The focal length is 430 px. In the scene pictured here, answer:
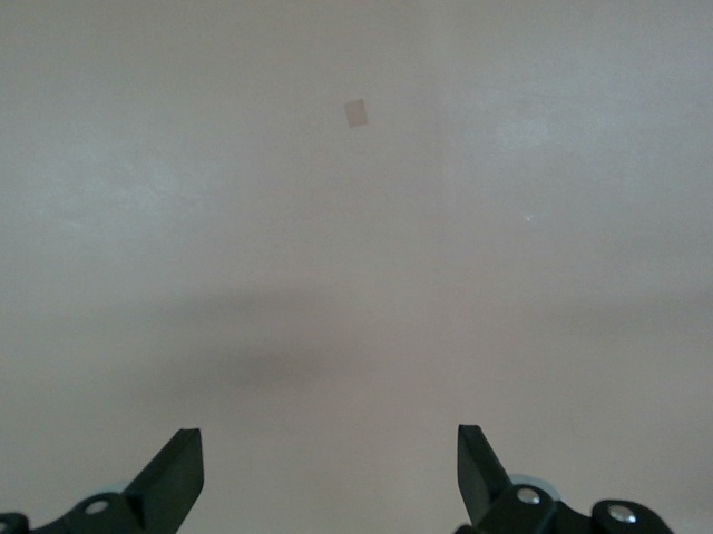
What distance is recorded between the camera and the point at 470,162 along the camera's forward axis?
518 mm

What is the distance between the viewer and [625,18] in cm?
48.3

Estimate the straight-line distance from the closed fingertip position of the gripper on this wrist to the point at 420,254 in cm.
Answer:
39.4

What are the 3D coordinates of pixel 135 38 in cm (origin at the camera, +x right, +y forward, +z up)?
(-27.0, 51.5, 28.1)

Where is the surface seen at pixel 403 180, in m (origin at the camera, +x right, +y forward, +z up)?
(0.053, 0.526, 0.111)

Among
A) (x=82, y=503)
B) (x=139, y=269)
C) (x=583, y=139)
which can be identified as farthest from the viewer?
(x=139, y=269)

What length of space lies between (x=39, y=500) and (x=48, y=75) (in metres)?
0.590

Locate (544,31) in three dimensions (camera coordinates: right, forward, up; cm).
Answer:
(21.1, 48.9, 27.5)

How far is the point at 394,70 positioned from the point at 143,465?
0.629 metres

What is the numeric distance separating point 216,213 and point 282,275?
114 millimetres

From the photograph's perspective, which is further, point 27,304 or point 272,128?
point 27,304

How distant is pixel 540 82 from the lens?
49.9cm

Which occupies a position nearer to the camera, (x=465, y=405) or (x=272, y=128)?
(x=272, y=128)

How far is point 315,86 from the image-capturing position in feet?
1.683

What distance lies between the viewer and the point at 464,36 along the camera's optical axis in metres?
0.495

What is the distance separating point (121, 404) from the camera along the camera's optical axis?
0.595 metres

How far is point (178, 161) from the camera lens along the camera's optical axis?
0.536 metres

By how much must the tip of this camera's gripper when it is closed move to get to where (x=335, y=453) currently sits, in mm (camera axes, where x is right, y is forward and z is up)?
(-23, 425, -187)

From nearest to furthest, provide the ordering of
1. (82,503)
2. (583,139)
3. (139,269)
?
(82,503) → (583,139) → (139,269)

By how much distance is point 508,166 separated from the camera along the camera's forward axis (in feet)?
1.693

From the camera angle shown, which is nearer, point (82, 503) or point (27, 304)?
point (82, 503)

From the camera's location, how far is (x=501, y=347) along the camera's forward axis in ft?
1.813

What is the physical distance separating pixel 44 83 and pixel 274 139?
29.5cm

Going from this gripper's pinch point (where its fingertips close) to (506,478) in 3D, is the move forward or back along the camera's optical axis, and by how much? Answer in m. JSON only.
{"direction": "back", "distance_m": 0.049}

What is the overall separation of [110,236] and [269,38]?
0.320m

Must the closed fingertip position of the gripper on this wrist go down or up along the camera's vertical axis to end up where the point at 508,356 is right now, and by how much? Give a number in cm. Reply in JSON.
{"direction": "down", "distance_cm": 4.7}

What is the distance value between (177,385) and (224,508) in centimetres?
19.5
